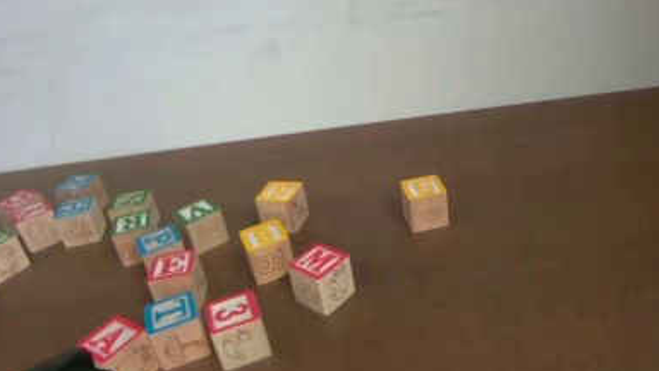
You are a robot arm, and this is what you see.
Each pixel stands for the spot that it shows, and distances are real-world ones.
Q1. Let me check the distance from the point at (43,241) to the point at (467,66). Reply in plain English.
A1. Straight line: 44.4 centimeters.

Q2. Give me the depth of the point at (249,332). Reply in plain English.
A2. Looks like 33.2 centimeters.

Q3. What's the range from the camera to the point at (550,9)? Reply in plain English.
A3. The depth is 56.1 centimeters.

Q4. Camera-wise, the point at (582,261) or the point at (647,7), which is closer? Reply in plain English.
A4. The point at (582,261) is nearer the lens.

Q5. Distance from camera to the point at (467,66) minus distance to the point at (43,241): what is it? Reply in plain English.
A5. Close to 9.5 centimeters.

